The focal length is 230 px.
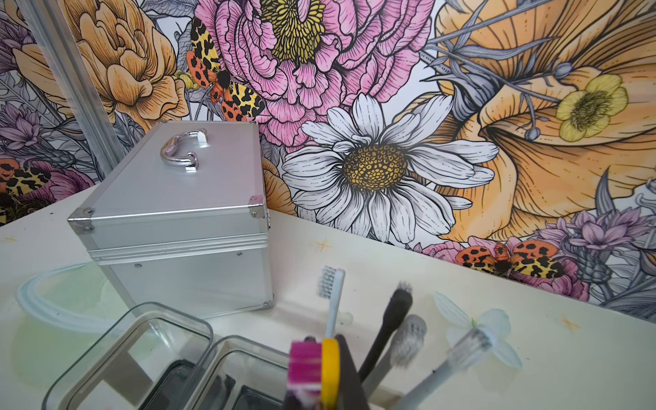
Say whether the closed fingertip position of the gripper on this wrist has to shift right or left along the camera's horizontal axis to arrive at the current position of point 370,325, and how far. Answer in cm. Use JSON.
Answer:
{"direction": "right", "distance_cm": 6.5}

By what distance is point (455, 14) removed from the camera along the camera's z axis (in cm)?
25.9

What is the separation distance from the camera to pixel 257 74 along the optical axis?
1.198 ft

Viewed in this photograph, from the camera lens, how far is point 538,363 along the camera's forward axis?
0.289 m

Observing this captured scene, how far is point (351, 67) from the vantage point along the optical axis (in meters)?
0.318

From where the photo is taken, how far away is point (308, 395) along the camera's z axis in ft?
0.215

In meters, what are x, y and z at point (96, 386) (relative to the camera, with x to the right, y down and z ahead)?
(-0.162, 0.115, 0.164)

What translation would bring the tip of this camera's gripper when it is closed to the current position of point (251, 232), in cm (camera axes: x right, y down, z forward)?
(-7.2, -3.3, 13.8)

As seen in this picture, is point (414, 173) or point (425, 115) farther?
point (414, 173)

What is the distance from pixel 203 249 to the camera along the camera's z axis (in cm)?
23.2

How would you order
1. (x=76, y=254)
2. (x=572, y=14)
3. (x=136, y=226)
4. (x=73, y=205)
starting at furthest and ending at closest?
1. (x=73, y=205)
2. (x=76, y=254)
3. (x=572, y=14)
4. (x=136, y=226)

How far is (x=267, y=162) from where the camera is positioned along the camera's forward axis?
447 millimetres

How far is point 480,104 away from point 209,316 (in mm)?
430

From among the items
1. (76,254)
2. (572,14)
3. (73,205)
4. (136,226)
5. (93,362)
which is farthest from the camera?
(73,205)

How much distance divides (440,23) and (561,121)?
18.3cm

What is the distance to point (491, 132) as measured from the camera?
30.4 centimetres

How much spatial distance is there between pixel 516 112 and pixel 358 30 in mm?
221

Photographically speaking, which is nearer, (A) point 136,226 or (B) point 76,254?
(A) point 136,226

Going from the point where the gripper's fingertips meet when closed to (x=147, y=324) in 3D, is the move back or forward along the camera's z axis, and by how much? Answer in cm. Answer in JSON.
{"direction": "forward", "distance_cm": 9.4}

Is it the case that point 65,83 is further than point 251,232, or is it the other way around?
point 65,83

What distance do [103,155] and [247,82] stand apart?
443 mm

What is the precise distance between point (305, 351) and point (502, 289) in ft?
1.388

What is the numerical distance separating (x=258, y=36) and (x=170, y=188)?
0.251 m

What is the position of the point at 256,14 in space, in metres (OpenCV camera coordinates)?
(-0.092, -0.262, 0.323)

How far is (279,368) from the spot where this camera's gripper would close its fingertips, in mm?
97

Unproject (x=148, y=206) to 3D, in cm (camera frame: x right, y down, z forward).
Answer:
(-15.6, -0.6, 20.6)

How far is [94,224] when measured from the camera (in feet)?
0.627
